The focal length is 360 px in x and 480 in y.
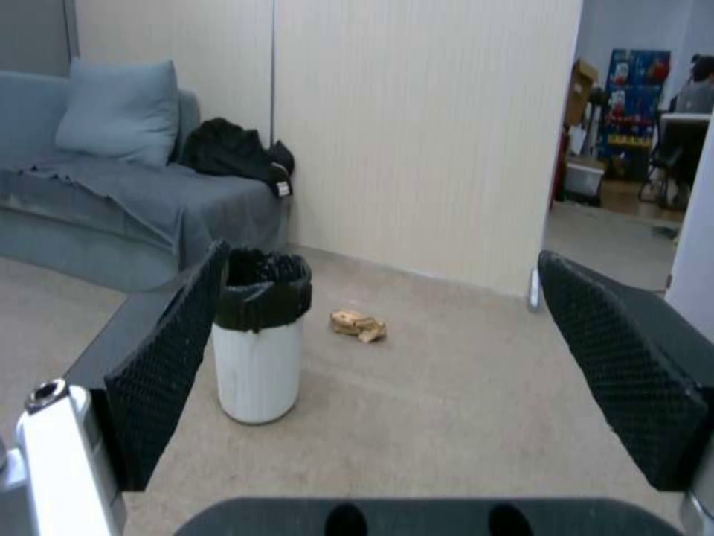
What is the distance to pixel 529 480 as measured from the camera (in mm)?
774

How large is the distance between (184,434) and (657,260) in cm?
281.8

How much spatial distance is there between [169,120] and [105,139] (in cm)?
28.8

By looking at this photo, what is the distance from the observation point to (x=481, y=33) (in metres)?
1.494

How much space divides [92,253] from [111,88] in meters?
0.745

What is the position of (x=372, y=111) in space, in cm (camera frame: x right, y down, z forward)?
(6.5, -54.8, 167.6)

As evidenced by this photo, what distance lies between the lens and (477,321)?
1.403 metres

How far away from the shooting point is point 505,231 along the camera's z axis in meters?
1.616

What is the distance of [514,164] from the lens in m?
1.552

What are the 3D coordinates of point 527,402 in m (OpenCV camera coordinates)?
(0.462, 0.268, 1.002)

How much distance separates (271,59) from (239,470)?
1482mm

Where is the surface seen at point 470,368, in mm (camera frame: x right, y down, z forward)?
(342, 224, 1124)

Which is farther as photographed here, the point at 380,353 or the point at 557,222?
the point at 557,222

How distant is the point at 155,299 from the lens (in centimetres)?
8.4

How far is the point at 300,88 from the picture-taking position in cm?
174.1

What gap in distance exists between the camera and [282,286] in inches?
30.14

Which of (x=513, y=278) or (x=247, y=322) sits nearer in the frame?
(x=247, y=322)

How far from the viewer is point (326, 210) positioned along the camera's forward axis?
1838mm

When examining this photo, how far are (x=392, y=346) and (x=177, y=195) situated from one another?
807 mm

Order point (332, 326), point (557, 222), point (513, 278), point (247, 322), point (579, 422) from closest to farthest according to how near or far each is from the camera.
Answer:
point (247, 322), point (579, 422), point (332, 326), point (513, 278), point (557, 222)

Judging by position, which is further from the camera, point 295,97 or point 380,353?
point 295,97

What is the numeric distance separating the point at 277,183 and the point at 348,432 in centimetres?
106.7

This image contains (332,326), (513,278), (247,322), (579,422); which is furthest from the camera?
(513,278)
